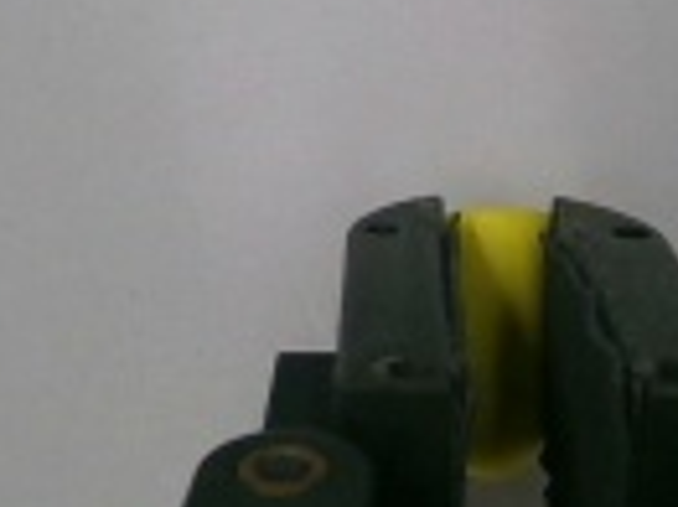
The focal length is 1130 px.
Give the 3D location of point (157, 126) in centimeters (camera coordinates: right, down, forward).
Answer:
(-1.9, -1.4, 12.2)

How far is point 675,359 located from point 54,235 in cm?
7.2

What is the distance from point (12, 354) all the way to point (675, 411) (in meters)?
0.074

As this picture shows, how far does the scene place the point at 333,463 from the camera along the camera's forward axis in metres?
0.066

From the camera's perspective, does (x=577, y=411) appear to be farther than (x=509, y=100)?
No

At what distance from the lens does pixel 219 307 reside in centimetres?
11.8

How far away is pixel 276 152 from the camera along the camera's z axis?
0.395 feet

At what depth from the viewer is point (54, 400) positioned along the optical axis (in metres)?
0.117

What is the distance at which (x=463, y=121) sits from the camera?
120mm

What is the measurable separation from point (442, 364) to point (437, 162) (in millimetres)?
49

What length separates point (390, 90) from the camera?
0.121m

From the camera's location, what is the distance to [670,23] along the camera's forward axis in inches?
4.72

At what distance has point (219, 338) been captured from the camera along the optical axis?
11.7 cm

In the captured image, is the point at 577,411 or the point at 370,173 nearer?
the point at 577,411

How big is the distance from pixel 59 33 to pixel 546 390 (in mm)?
69

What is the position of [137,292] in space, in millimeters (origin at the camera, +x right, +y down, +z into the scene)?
(-21, 4, 119)

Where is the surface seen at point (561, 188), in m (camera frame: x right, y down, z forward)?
(0.024, -0.007, 0.118)

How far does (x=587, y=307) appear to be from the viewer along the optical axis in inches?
3.18

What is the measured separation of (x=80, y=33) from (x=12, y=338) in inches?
1.34

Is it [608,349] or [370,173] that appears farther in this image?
[370,173]
